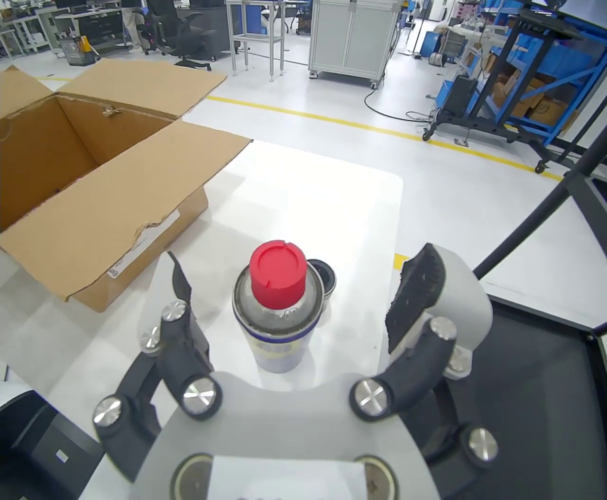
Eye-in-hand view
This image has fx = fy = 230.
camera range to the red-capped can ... 0.129 m
